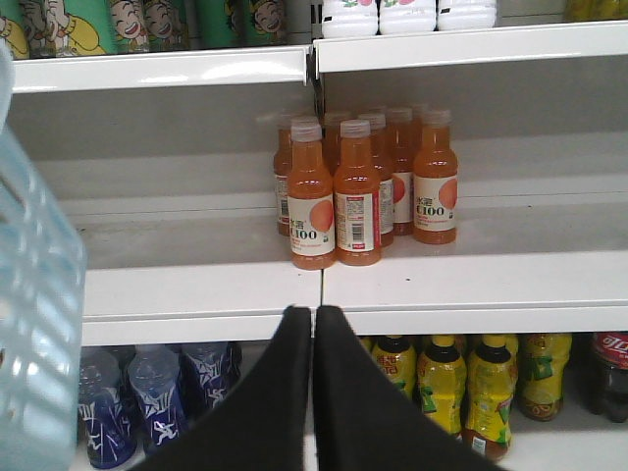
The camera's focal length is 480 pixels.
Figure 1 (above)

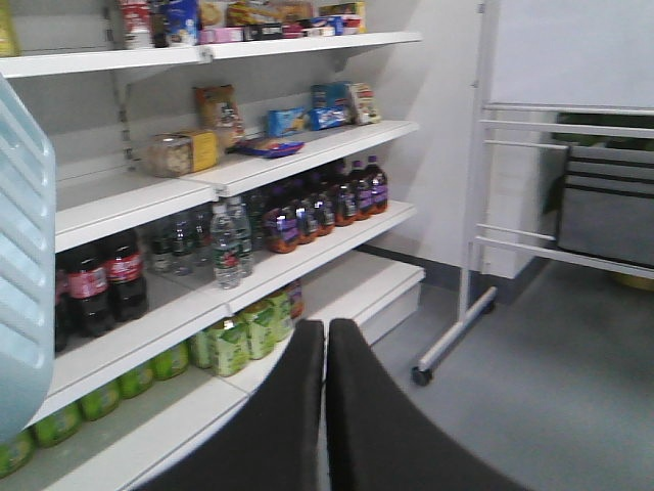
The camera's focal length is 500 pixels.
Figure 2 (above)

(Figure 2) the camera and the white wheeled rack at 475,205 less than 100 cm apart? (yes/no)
no

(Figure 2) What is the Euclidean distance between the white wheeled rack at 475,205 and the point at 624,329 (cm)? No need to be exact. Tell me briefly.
The distance is about 77 cm.

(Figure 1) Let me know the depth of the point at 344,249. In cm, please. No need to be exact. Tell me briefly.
Close to 67 cm.

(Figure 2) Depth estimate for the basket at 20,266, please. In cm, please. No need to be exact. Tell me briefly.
The depth is 21 cm.

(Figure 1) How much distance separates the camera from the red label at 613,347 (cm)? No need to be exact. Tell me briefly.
Roughly 73 cm from the viewpoint.

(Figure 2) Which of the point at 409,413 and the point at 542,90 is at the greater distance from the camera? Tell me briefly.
The point at 542,90, it's more distant.

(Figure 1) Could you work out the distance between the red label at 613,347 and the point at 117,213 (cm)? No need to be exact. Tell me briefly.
Straight line: 85 cm.

